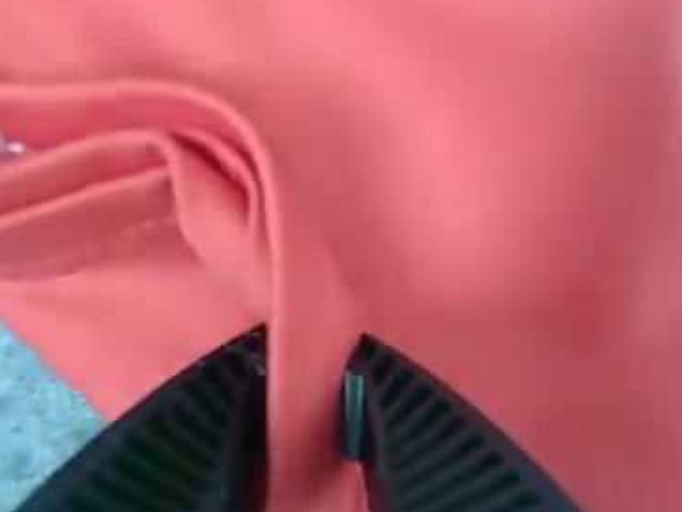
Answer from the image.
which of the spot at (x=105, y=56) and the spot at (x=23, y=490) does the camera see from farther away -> spot at (x=23, y=490)
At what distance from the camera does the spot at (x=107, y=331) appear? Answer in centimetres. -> 14
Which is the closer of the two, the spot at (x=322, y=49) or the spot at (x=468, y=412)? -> spot at (x=468, y=412)
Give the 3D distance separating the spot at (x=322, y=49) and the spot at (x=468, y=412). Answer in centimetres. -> 6
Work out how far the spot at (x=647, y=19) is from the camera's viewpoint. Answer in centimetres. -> 14
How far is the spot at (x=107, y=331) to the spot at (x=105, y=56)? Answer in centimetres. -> 4
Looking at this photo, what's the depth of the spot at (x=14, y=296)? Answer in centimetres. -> 14
